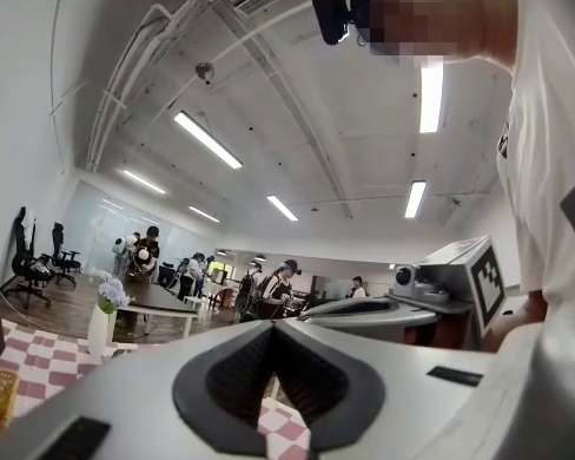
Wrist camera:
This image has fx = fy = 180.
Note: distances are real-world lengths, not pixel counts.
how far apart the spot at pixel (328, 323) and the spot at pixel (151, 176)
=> ~5.55m
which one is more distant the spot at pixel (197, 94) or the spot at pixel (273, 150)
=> The spot at pixel (273, 150)
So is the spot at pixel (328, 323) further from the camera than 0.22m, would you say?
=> No
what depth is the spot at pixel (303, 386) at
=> ~0.07m
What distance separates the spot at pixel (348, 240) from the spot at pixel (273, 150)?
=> ~2.96m
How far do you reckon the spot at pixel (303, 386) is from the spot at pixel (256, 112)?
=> ~3.01m
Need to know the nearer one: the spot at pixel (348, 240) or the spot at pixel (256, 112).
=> The spot at pixel (256, 112)
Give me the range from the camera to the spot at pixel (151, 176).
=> ~3.95m
